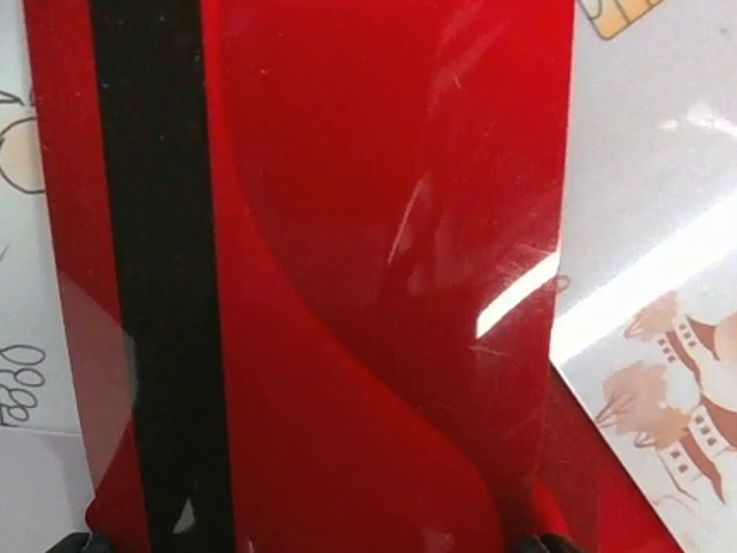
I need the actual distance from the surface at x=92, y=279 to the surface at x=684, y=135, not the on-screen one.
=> 65 mm.
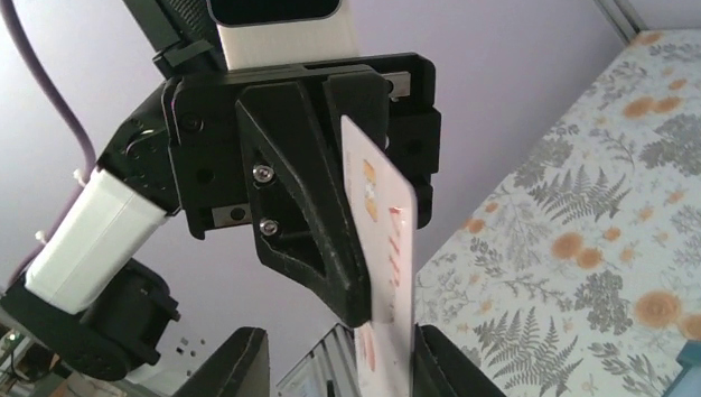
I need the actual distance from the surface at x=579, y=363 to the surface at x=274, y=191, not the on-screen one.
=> 478 mm.
